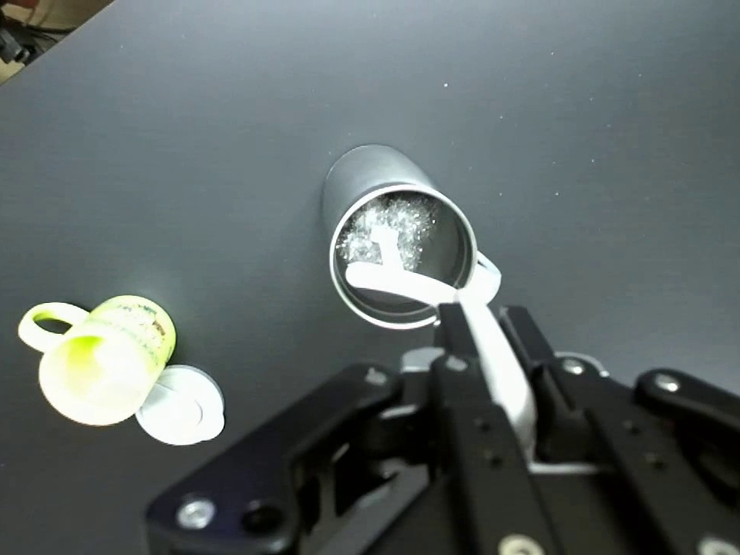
Taking 20 cm as the threshold, is the spot at 110,45 beyond it from the camera? Return JSON.
Answer: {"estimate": true}
i need the depth for the spot at 100,261
(Unit: centimetres) No need to be exact. Return JSON.
Answer: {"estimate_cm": 54}
How far back from the lens is the spot at 461,188 (centimetres)? No need to be exact. Return JSON.
Answer: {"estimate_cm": 54}
Roughly how far is the spot at 461,188 from the spot at 275,381 in the actual scene (centimetres)? No need to be exact. Return JSON.
Answer: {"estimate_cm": 27}
Need depth of the spot at 179,169 from the camera. (Unit: centimetres) No need to be exact. Return JSON.
Answer: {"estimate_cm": 52}
Estimate how far the spot at 110,45 lies from the spot at 100,261 in the physical scene. (Unit: centimetres) No need to be exact. Return JSON.
Answer: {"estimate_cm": 19}
The spot at 489,94 is how far from the camera (centimetres)? No need to be exact. Return JSON.
Answer: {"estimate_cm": 52}
More than 90 cm between the camera and the spot at 275,381? Return JSON.
Answer: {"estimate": false}
